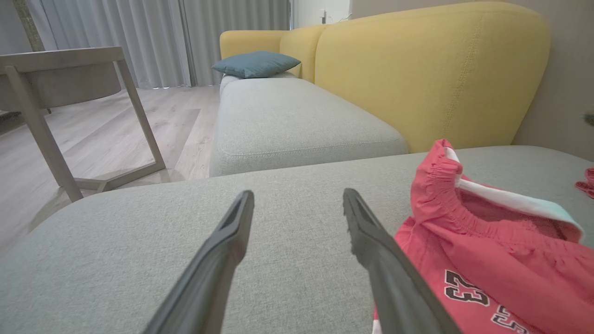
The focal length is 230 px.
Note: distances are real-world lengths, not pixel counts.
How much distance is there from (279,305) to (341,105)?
30.89 inches

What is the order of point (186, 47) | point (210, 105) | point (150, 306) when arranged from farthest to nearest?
point (186, 47) > point (210, 105) > point (150, 306)

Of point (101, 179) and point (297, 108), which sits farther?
point (101, 179)

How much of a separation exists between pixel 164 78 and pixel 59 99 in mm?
2968

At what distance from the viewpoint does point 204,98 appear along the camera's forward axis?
100.47 inches

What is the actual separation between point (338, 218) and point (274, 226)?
0.077 metres

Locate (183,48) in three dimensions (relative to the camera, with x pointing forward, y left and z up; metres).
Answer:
(3.011, 1.542, 1.750)

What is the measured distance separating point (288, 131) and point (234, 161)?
0.171 m

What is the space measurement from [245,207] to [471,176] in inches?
16.22

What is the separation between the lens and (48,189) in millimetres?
997

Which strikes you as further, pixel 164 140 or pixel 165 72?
pixel 165 72

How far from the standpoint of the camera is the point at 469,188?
0.208 m

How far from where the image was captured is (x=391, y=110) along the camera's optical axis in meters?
0.773

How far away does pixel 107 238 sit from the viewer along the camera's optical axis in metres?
0.263

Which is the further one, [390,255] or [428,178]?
[428,178]

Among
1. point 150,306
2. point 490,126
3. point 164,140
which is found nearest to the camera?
point 150,306

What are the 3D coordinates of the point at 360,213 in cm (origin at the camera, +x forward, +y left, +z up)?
(8.9, -2.5, -1.4)

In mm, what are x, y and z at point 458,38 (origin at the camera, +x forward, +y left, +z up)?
(531, -392, 337)

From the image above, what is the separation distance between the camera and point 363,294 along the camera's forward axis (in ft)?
0.645

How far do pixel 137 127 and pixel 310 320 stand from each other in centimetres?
206.0

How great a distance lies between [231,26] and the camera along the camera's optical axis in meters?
3.069

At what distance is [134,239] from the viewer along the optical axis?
26.0 centimetres

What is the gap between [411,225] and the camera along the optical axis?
237 mm
